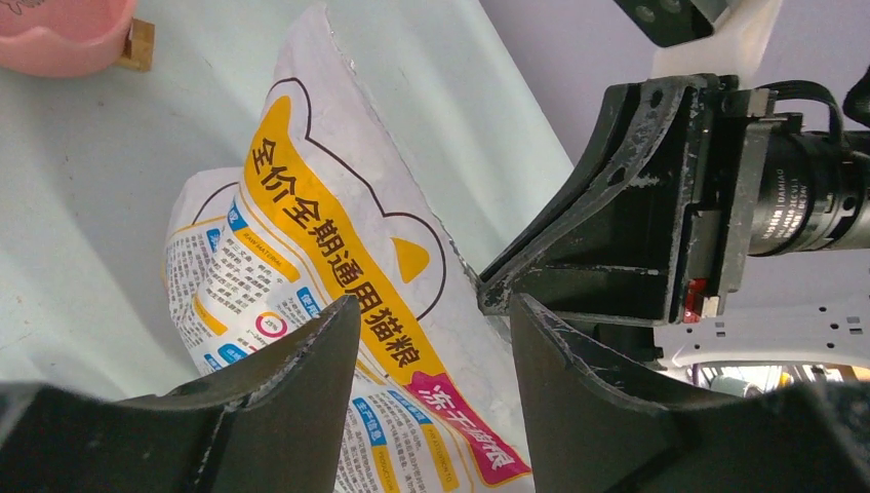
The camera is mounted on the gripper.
Input: Could you estimate how far the pink bowl @ (62, 35) is from the fingertips of the gripper? (in centimeters) Format: JSON
Output: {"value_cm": 36.2}
